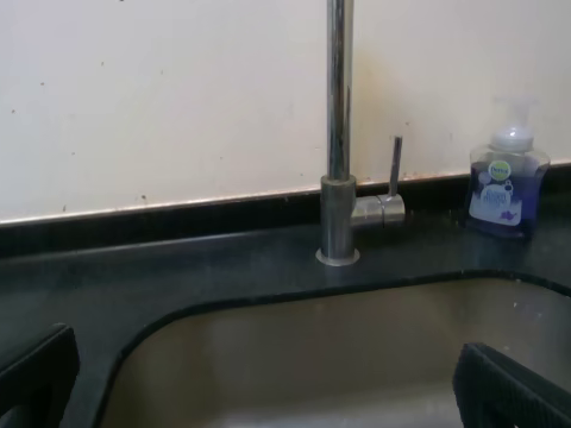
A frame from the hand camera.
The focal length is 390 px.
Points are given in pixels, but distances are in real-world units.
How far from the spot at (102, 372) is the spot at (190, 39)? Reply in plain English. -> Roughly 13.7 inches in a straight line.
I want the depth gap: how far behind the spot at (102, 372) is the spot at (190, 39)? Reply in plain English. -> The gap is 4.7 inches.
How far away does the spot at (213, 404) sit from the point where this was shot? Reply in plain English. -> It's about 16.1 inches away.
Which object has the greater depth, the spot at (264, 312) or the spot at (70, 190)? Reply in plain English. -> I'd go with the spot at (70, 190).
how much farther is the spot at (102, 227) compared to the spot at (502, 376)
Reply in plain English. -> 15.8 inches, approximately.
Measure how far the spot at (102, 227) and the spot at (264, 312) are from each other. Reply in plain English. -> Somewhere around 9.5 inches.
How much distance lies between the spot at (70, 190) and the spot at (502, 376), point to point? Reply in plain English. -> Roughly 19.7 inches.
